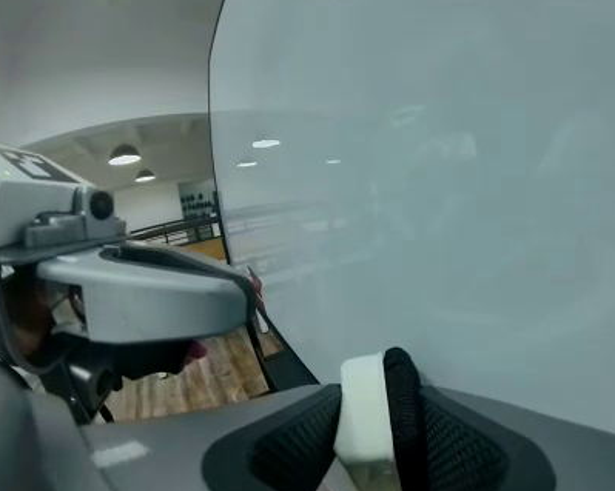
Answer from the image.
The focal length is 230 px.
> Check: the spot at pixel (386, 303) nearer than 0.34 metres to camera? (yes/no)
Yes.
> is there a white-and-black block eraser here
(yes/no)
Yes.
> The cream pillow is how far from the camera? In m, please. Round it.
Not visible.
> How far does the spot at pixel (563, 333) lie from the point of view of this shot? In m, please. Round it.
0.04
